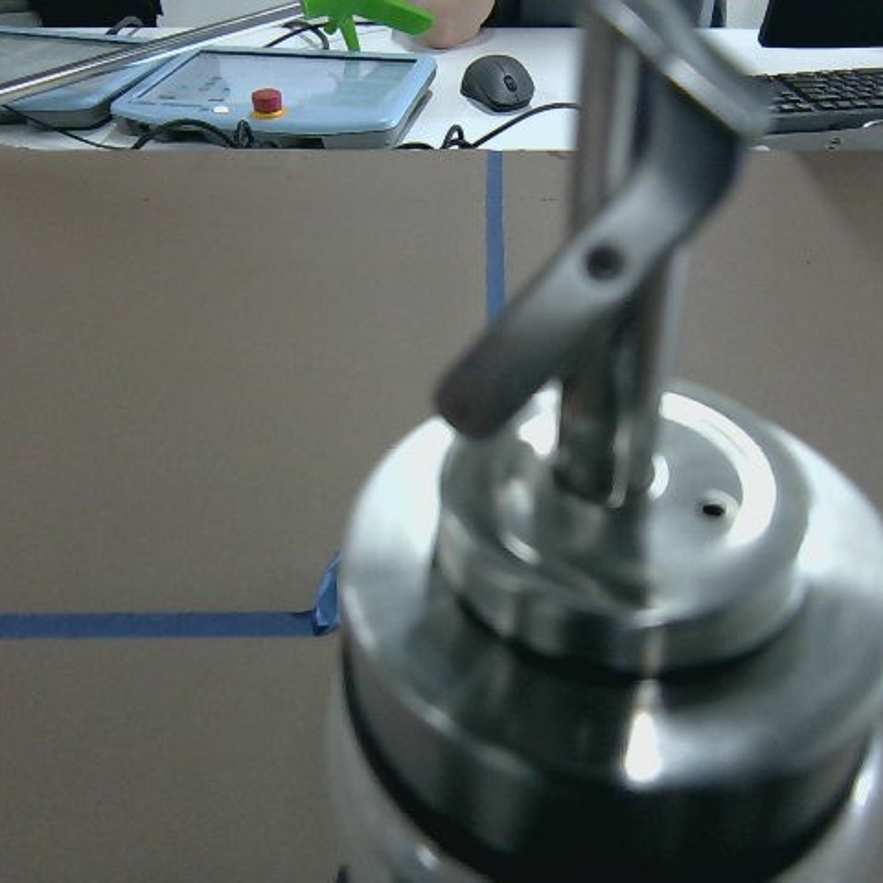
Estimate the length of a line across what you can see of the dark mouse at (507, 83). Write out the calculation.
True size: about 7.9 cm
Edges: (462, 83), (532, 83)
Size in pixels = 532 - 462 = 70 px
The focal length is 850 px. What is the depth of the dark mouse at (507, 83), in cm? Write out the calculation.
Depth = focal length * true size / size in pixels = 850 * 7.9 / 70 = 95.9 cm
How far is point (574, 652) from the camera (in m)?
0.123
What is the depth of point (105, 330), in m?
0.416
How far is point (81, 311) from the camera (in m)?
0.429
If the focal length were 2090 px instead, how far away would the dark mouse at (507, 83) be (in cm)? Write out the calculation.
Depth = focal length * true size / size in pixels = 2090 * 7.9 / 70 = 235.9 cm
